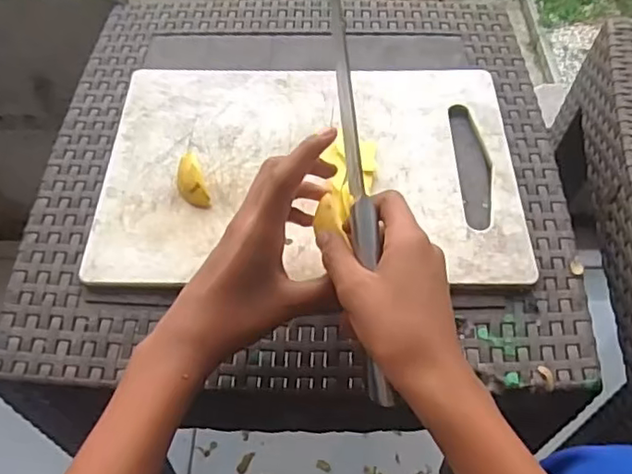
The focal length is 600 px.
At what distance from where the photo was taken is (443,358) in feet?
1.101

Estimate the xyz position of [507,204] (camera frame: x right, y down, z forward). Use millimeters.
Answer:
(158, -27, 491)

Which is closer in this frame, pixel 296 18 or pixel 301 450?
pixel 296 18

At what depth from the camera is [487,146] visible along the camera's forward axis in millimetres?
527

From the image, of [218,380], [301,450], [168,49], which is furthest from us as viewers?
[301,450]

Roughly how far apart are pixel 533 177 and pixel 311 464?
1.656 feet

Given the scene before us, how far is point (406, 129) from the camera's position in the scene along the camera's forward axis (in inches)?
21.15

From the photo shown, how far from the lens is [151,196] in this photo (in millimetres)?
493

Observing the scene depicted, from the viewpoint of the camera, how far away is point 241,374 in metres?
0.422

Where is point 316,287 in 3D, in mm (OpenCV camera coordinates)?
(0, 33, 386)

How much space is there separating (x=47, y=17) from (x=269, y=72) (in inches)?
11.80

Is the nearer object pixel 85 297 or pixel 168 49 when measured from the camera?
pixel 85 297

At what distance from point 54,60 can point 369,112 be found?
1.422 feet

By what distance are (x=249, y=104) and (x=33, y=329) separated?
0.265 meters

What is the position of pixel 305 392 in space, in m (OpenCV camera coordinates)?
(-0.007, 0.108, 0.421)

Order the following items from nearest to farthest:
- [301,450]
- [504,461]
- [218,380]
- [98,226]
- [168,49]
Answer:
[504,461] < [218,380] < [98,226] < [168,49] < [301,450]

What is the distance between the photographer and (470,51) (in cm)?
61.3

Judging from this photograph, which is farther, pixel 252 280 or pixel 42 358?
pixel 42 358

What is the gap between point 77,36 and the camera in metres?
0.705

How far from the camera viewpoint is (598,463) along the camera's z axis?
0.364 meters

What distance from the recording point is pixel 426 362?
33.3 centimetres

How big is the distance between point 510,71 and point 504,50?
3.3 centimetres
